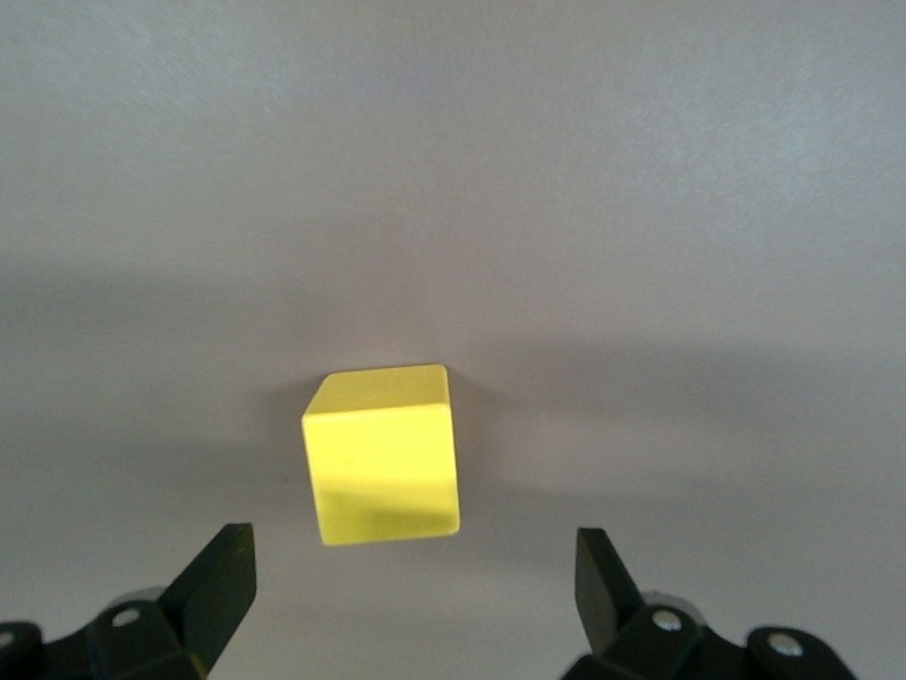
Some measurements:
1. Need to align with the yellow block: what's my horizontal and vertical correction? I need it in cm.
1.4 left, 1.9 up
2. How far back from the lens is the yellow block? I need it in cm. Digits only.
18.8
